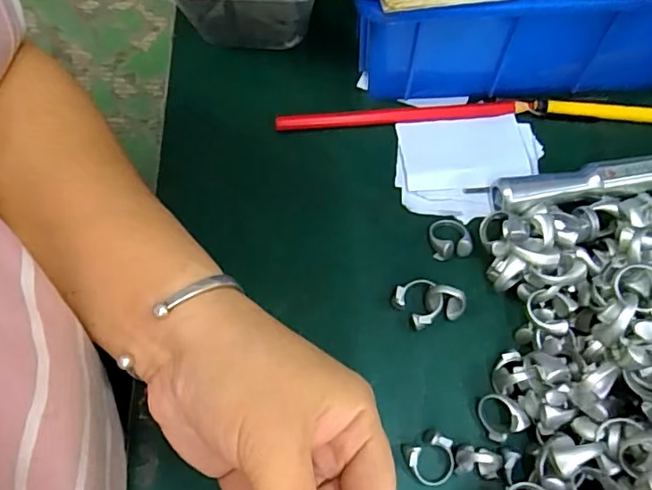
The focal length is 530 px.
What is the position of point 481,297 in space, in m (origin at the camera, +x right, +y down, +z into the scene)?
(0.088, 0.029, 0.302)

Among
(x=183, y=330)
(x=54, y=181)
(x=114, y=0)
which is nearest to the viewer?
(x=183, y=330)

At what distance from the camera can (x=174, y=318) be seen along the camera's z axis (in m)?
0.203

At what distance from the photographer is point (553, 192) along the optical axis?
12.14 inches

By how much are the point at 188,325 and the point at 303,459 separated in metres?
0.063

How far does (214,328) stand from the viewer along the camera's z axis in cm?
19.9

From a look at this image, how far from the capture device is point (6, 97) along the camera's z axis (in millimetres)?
240

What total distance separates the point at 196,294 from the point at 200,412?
1.76 inches

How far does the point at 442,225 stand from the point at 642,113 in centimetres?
15.4

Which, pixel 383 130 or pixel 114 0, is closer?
pixel 383 130

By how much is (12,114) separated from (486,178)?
0.252 metres

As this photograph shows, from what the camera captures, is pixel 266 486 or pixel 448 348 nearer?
pixel 266 486

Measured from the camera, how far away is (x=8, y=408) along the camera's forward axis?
0.162m

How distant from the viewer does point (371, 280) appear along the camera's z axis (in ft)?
1.007

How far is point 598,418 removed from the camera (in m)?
0.235

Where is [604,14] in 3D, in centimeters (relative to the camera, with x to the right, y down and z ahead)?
(14.9, -12.4, 28.7)

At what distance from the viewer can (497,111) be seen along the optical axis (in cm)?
34.5

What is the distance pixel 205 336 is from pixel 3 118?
0.458 feet

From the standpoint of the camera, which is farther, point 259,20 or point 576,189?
point 259,20

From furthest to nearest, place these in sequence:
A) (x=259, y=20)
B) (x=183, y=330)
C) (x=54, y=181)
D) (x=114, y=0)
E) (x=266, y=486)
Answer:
(x=114, y=0)
(x=259, y=20)
(x=54, y=181)
(x=183, y=330)
(x=266, y=486)

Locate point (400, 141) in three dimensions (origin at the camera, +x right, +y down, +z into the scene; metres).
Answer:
(0.047, -0.066, 0.340)

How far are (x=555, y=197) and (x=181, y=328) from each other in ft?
0.734

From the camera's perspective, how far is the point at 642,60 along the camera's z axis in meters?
0.331
